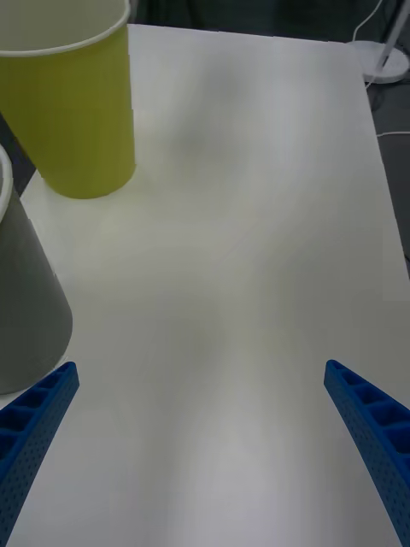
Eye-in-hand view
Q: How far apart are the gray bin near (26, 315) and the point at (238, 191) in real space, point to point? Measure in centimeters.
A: About 37.7 centimeters
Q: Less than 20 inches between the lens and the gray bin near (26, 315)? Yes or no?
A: Yes
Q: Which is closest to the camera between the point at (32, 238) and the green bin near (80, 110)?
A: The point at (32, 238)
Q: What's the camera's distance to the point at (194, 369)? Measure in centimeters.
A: About 40.0 centimeters
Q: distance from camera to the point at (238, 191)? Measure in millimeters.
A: About 556 millimeters
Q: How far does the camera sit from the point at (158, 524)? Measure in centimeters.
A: About 32.2 centimeters
